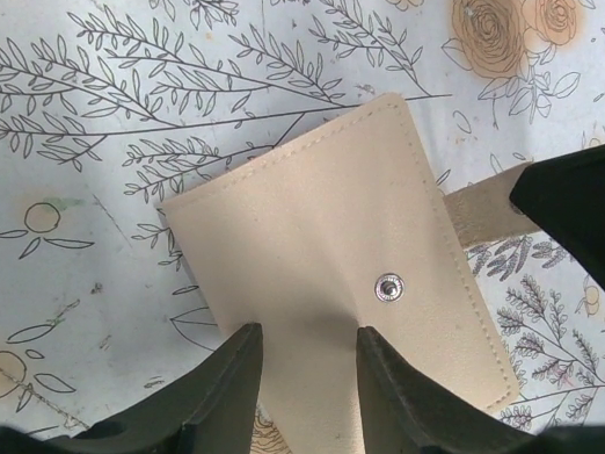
> Check the distance from my fingertips to the tan card holder seen at 315,236.
3.0 centimeters
